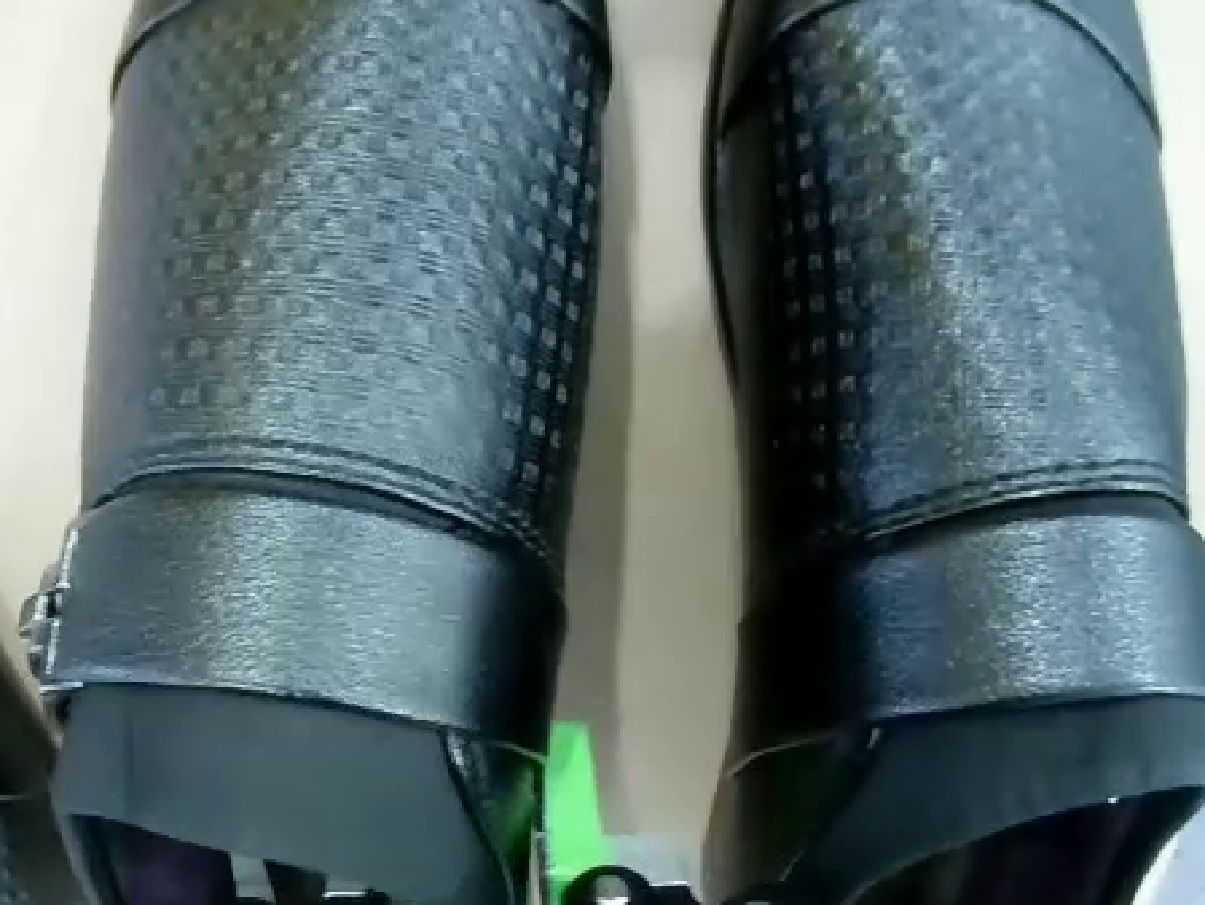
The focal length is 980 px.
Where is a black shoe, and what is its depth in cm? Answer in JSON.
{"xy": [296, 629], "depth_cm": 10.3}
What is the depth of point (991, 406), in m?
0.110
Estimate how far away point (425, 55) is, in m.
0.117
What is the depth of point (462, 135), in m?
0.119
